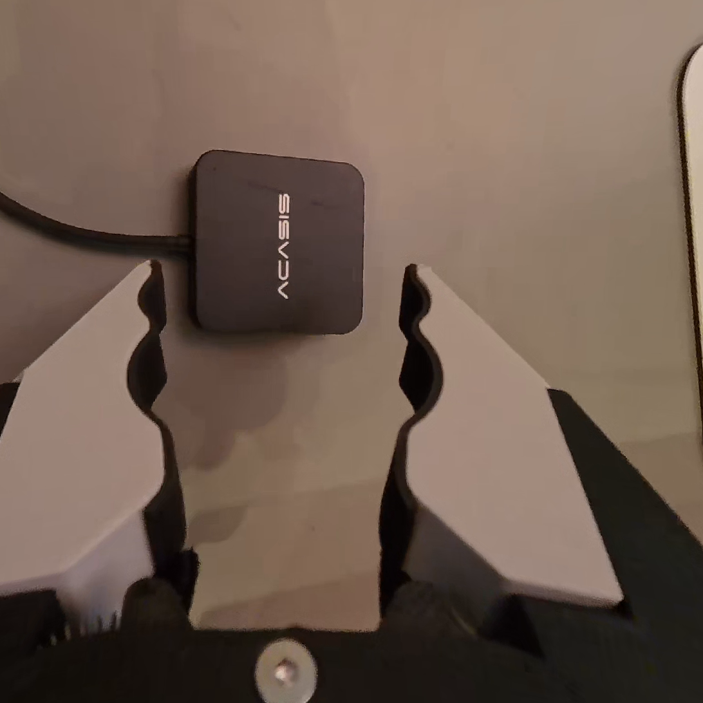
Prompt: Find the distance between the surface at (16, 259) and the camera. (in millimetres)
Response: Somewhere near 148 millimetres.

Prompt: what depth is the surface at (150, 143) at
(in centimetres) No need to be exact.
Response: About 16 centimetres from the camera.

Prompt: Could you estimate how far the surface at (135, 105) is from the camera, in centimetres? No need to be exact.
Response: Estimated at 16 centimetres.

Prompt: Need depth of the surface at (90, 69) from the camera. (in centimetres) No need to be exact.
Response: Around 15 centimetres.

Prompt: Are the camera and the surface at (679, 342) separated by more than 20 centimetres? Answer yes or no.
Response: yes

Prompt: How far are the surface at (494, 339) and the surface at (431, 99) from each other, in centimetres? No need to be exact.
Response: Roughly 14 centimetres.

